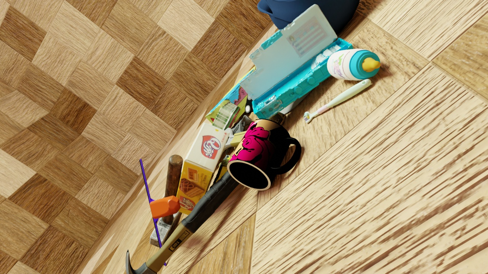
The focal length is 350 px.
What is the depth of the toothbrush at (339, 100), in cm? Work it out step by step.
Opposite edges: (303, 119), (370, 80)
Physical size across the line of sight: about 13.0 cm
Apparent size = sqrt((370 - 303)^2 + (119 - 80)^2) = 78 px
Distance from the camera = focal length * physical size / apparent size = 350 * 13.0 / 78 = 58.3 cm
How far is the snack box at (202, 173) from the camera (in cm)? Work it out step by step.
Opposite edges: (215, 126), (180, 211)
Physical size across the line of sight: about 20.6 cm
Apparent size = sqrt((215 - 180)^2 + (211 - 126)^2) = 92 px
Distance from the camera = focal length * physical size / apparent size = 350 * 20.6 / 92 = 78.4 cm
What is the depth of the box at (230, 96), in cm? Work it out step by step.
Opposite edges: (255, 68), (207, 119)
Physical size across the line of sight: about 23.3 cm
Apparent size = sqrt((255 - 207)^2 + (119 - 68)^2) = 70 px
Distance from the camera = focal length * physical size / apparent size = 350 * 23.3 / 70 = 116.5 cm
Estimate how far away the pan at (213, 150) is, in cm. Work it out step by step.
Opposite edges: (229, 127), (207, 171)
Physical size across the line of sight: about 16.2 cm
Apparent size = sqrt((229 - 207)^2 + (171 - 127)^2) = 49 px
Distance from the camera = focal length * physical size / apparent size = 350 * 16.2 / 49 = 115.7 cm
